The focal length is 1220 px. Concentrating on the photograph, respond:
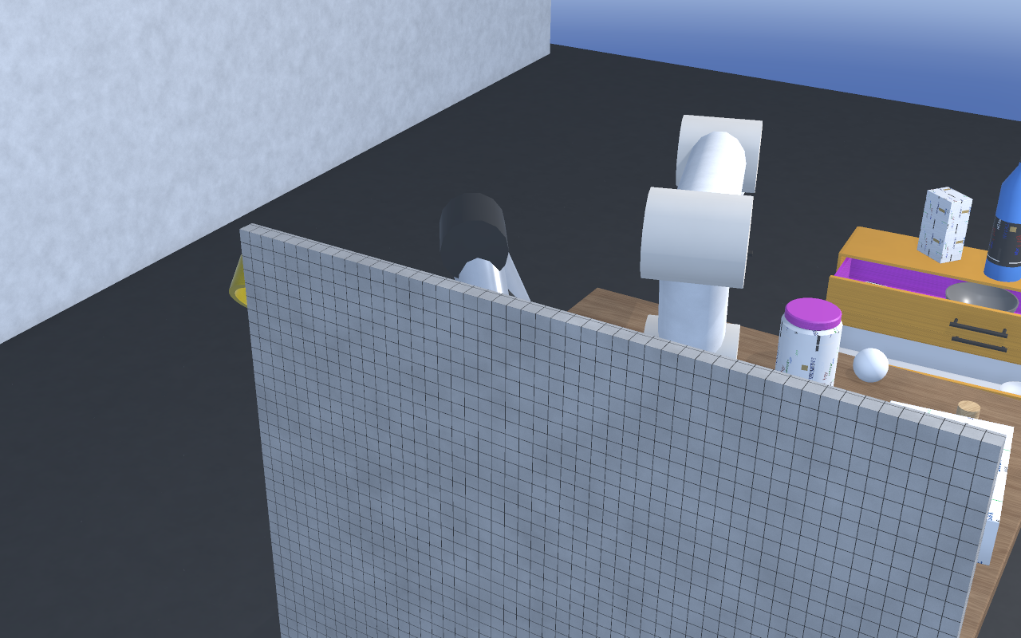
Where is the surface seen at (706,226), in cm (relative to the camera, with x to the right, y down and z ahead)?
(22.0, -10.5, 136.8)

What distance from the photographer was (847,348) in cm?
328.1

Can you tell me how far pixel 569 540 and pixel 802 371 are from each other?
680 millimetres

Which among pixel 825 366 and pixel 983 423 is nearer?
pixel 983 423

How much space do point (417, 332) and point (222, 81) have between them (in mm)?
3325

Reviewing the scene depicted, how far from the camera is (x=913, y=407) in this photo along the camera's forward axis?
1676mm

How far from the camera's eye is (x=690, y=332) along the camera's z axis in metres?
1.480

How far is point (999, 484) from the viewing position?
151.6 centimetres

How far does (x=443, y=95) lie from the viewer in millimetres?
5738

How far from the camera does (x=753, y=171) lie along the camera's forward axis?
1.793 metres

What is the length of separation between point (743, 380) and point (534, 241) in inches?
132.52

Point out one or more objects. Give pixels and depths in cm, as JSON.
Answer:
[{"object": "jar", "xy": [810, 340], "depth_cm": 177.1}]

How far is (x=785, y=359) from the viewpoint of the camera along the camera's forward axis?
180.9 centimetres

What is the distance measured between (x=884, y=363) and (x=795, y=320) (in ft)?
0.574

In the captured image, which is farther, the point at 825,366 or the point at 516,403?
the point at 825,366

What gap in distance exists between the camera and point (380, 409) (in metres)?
1.319

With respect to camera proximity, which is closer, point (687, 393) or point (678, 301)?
point (687, 393)

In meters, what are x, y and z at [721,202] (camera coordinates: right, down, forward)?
(0.240, -0.133, 1.381)
